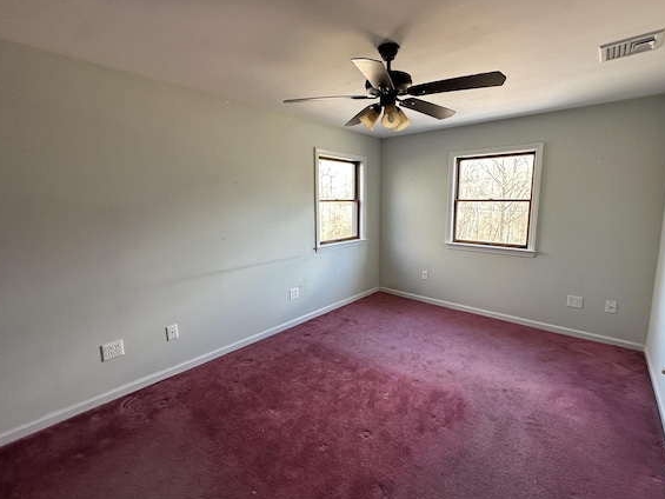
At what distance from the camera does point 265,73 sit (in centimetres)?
223

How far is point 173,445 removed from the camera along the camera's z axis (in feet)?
6.48

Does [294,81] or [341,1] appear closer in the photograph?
[341,1]

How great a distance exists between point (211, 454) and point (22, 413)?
1.25 metres

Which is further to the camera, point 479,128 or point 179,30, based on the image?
point 479,128

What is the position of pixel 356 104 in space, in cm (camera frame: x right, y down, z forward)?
(22, -137, 290)

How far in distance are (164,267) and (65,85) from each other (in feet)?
4.47

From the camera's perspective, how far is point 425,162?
418 centimetres

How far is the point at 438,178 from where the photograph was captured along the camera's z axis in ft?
13.4

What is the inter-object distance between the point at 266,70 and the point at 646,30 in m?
2.22

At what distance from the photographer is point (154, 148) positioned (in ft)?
8.00

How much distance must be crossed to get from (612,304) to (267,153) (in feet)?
12.4

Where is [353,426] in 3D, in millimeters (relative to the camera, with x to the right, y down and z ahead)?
(142, 1154, 2086)

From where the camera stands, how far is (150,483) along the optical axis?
1.73 metres

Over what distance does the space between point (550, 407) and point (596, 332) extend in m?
1.55

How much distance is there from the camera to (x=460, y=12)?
57.8 inches

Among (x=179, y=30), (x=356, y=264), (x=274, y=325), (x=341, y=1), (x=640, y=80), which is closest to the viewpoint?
(x=341, y=1)

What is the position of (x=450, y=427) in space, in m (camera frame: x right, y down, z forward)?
(0.77, 1.15, 2.05)

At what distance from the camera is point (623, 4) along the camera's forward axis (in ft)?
4.52

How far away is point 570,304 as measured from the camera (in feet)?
10.8

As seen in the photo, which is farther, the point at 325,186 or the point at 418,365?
the point at 325,186

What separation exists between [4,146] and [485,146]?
4172mm

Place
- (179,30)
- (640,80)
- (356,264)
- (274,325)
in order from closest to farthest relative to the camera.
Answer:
(179,30)
(640,80)
(274,325)
(356,264)
